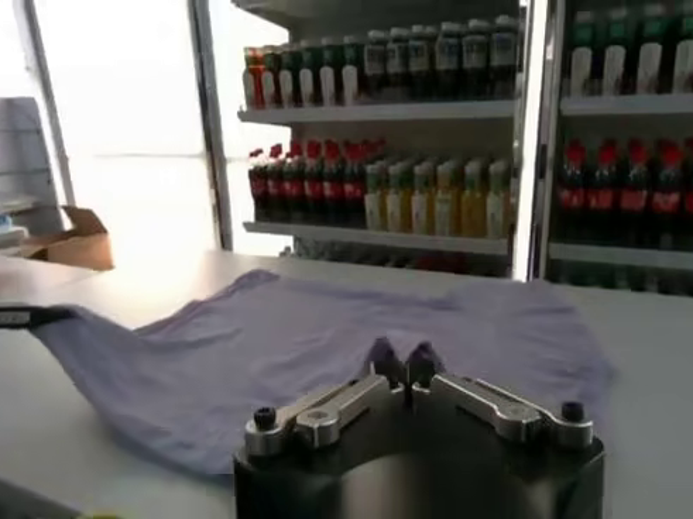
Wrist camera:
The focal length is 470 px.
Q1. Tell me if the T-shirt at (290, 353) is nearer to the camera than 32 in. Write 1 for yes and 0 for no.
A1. 1

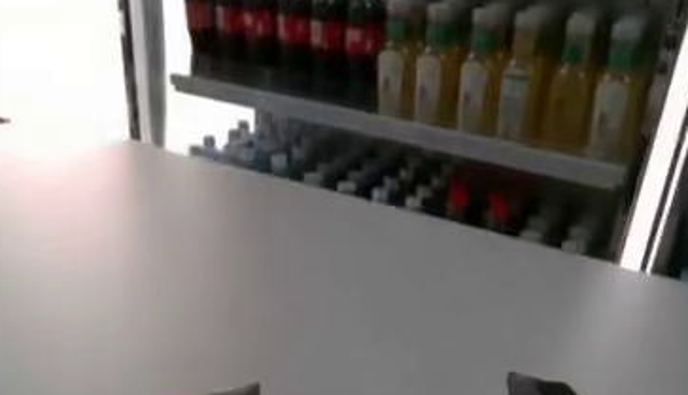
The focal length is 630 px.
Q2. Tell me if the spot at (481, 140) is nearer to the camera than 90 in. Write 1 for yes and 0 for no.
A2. 1

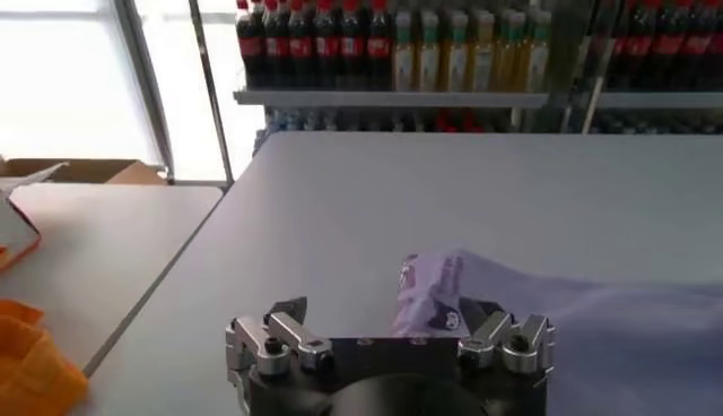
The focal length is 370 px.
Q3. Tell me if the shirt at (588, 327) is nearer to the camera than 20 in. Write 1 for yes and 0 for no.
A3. 1

